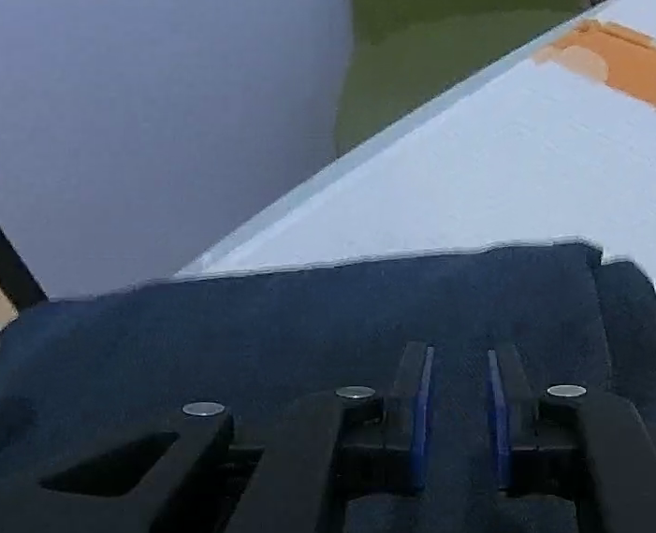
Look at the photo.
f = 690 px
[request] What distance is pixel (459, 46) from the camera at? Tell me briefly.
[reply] The range from the camera to pixel (459, 46) is 1109 mm.
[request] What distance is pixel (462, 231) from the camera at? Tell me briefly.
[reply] The range from the camera to pixel (462, 231) is 355 mm.
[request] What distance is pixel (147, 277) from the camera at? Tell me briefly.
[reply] The range from the camera to pixel (147, 277) is 1310 mm.
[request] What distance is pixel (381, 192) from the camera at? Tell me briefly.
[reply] The range from the camera to pixel (381, 192) is 396 mm.
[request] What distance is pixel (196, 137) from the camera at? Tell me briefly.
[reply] The range from the camera to pixel (196, 137) is 1229 mm.
